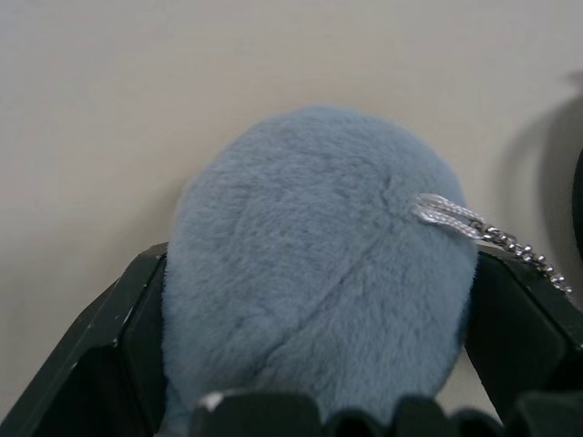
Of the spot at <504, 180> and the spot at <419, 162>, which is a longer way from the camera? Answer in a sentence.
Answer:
The spot at <504, 180> is more distant.
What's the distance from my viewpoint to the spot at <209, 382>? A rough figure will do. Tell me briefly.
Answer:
Somewhere near 7 cm.
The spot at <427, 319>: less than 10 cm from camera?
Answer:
Yep
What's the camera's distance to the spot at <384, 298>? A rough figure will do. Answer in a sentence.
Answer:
The camera is 7 cm from the spot at <384, 298>.
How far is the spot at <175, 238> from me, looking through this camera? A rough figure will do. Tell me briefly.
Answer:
Roughly 8 cm from the viewpoint.
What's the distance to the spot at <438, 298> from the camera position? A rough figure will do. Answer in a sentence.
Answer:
The spot at <438, 298> sits about 7 cm away.
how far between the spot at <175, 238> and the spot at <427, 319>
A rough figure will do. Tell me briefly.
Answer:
Roughly 5 cm in a straight line.
